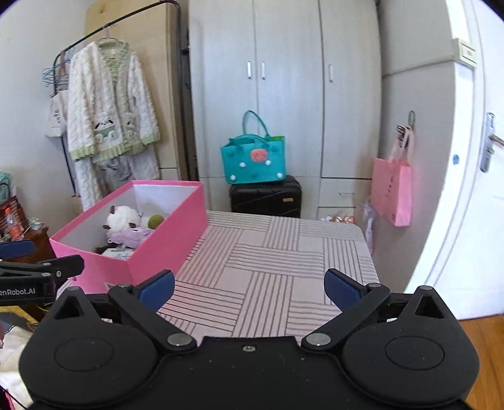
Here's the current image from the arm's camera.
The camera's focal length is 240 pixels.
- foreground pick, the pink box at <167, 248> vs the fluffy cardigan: the pink box
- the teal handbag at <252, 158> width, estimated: 294 mm
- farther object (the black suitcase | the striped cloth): the black suitcase
